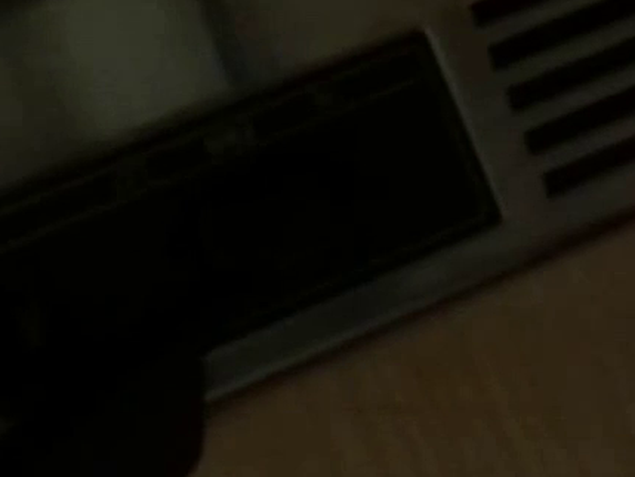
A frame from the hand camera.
Please compute the straight-line distance between the spot at 101,58 and the spot at 132,95. (in centimeters)
Answer:
0.6 cm
Compute the depth of the spot at 15,206 in camera coordinates.
A: 9.0 cm
B: 22.2 cm
C: 34.9 cm
D: 14.2 cm
Answer:
D
Say the depth of the spot at 101,58.
A: 14.3 cm
B: 82.7 cm
C: 25.7 cm
D: 46.1 cm
Answer:
A
I need to know if the spot at 465,442 is closer than 8 cm to the camera.
A: Yes
B: No
Answer:
B
What's the distance to the spot at 461,122 from the camera position?
A: 27.0 cm
B: 15.4 cm
Answer:
B
Given 11 cm, is the spot at 132,95 nearer the camera than that?
A: No
B: Yes
Answer:
A
Tell me the distance between the camera and the spot at 517,196.
A: 15.6 cm
B: 7.5 cm
C: 3.6 cm
D: 1.7 cm
Answer:
A
Quick sanity check: the spot at 147,116 more than 30 cm out from the camera?
A: No
B: Yes
Answer:
A
